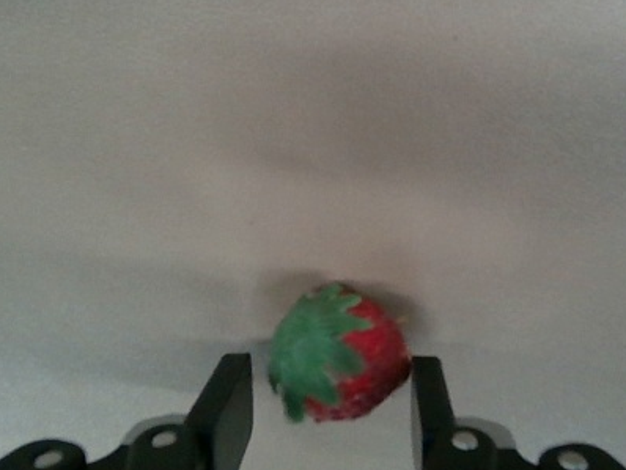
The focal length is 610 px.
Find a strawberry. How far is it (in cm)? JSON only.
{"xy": [342, 356], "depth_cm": 14.0}
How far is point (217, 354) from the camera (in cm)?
17.0
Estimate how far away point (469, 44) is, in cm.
13.8
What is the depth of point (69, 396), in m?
0.17
